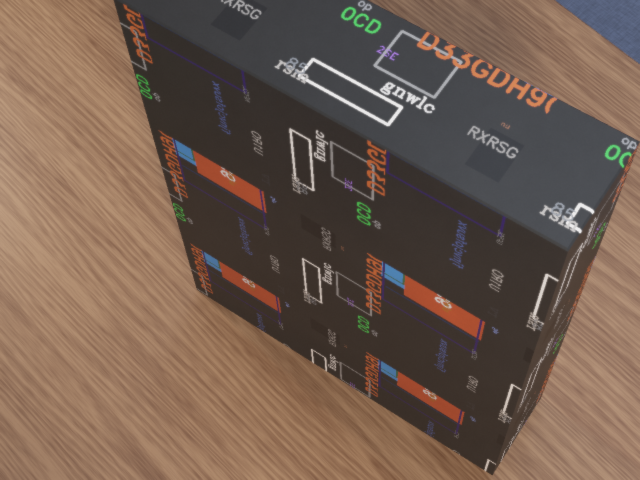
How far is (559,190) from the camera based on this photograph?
1.398 feet

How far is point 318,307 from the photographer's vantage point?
61.1 cm

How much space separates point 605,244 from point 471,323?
0.767 feet

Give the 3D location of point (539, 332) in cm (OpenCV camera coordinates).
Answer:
(8.7, 3.7, 48.0)

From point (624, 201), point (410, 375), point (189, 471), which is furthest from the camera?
point (624, 201)

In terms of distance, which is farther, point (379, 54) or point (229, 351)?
point (229, 351)

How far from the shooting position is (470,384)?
56.9cm

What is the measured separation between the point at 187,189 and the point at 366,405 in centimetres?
17.2

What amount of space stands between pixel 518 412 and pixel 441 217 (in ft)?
0.57

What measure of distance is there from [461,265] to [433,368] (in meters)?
0.12

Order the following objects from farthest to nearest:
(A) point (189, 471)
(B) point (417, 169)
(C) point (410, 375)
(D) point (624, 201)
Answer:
(D) point (624, 201) > (A) point (189, 471) > (C) point (410, 375) > (B) point (417, 169)

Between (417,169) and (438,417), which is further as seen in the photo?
(438,417)

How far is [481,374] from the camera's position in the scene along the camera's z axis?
551 mm

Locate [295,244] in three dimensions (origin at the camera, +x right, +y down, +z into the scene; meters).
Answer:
(-0.011, 0.002, 0.562)

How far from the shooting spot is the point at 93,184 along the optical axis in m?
0.75

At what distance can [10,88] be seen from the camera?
783 millimetres

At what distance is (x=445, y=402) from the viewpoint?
609 millimetres

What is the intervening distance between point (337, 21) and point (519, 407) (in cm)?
21.9

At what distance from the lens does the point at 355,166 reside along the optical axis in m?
0.46

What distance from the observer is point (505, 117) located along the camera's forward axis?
1.445 feet

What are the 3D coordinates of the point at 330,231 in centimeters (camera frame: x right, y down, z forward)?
(0.5, -0.4, 52.5)

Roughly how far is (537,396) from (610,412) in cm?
5.4

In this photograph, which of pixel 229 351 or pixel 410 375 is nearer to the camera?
pixel 410 375
